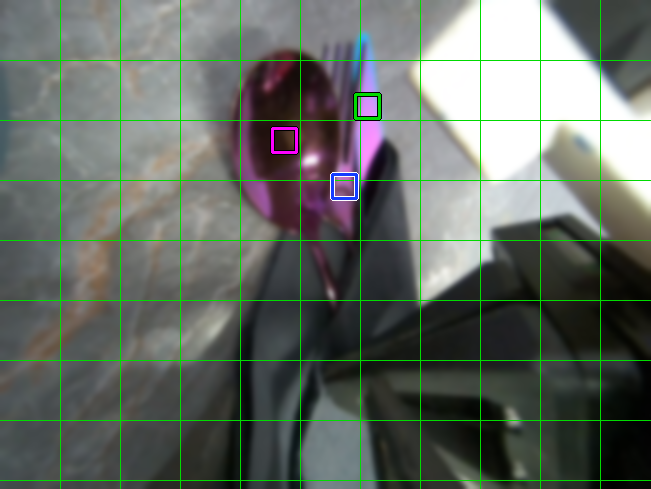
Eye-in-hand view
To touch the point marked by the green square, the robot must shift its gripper 31 millimetres right, 83 millimetres up and 70 millimetres forward.
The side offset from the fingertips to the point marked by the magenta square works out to 4 millimetres left.
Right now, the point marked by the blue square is 77 millimetres from the gripper tips.
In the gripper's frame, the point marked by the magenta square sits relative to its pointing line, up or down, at 74 millimetres up.
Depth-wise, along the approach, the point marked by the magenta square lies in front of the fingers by 38 millimetres.
